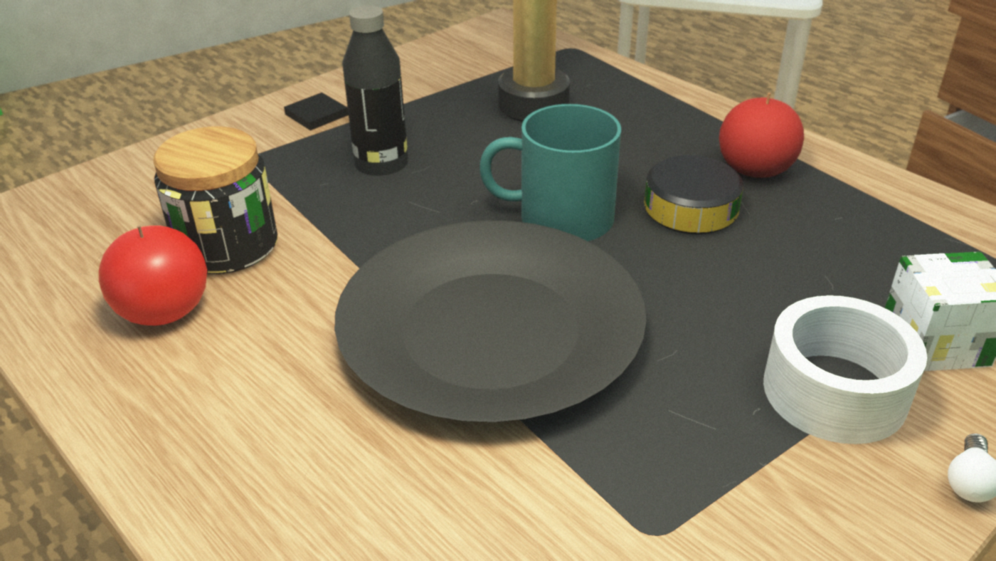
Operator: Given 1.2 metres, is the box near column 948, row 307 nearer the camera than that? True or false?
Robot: true
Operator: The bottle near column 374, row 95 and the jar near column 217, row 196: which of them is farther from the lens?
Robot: the bottle
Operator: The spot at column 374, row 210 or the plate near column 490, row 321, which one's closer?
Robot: the plate near column 490, row 321
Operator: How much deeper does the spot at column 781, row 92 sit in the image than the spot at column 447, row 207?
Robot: 1.618 metres
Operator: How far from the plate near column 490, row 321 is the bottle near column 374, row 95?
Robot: 0.260 metres
